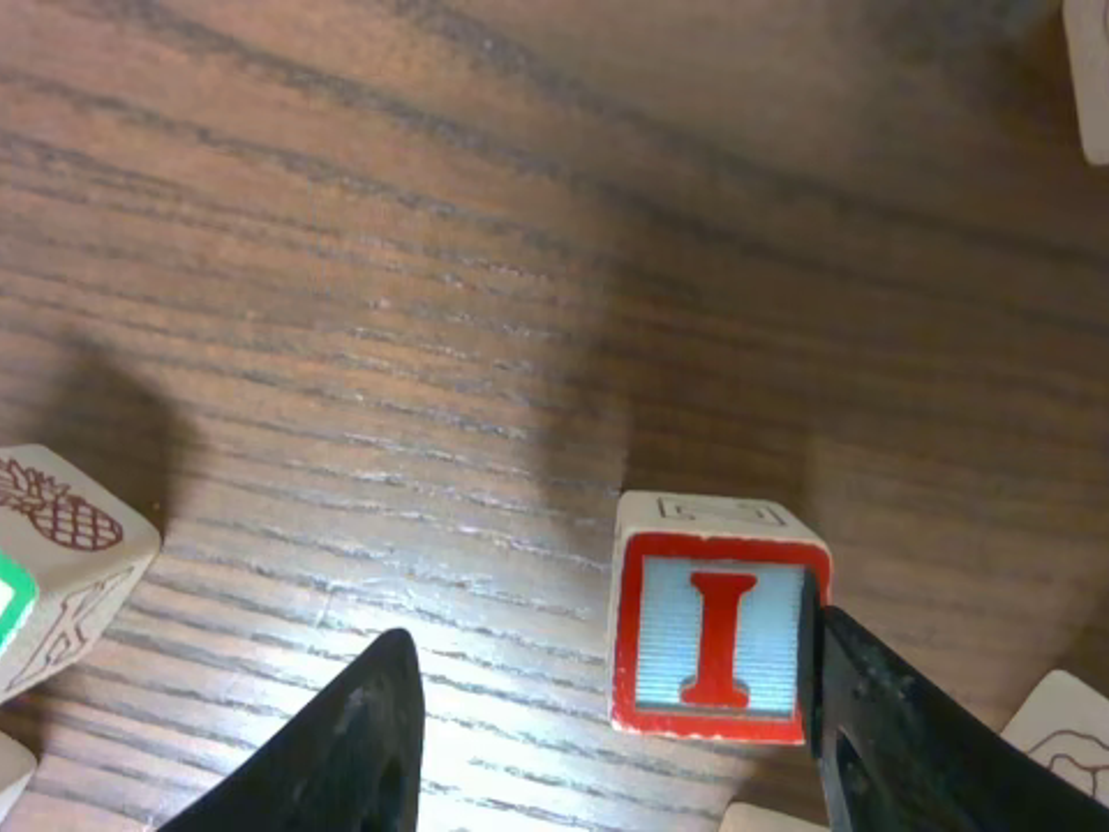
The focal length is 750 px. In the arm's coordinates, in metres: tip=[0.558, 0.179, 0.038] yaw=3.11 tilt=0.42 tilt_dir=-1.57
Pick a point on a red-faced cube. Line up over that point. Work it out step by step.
Red-faced cube: at (719, 555)
Going straight down, the gripper lands at: (596, 662)
Error right in the image ≈ 0.017 m
Error up in the image ≈ 0.016 m
Image right, in the arm's axes = (cos(yaw), sin(yaw)) = (cos(3.11), sin(3.11)) = (-1.000, 0.032)
Image up, in the arm's axes = (-sin(yaw), cos(yaw)) = (-0.032, -1.000)
Move = error right × image right + error up × image up = 0.017 × (-1.000, 0.032) + 0.016 × (-0.032, -1.000) = (-0.018, -0.015) m
Target = tip + move = (0.558, 0.179) + (-0.018, -0.015) = (0.540, 0.164) m
Distance to move = √((-0.018)² + (-0.015)²) = 0.023 m
Lined up already (within 0.02 m)? 0.023 ≥ 0.02, so no
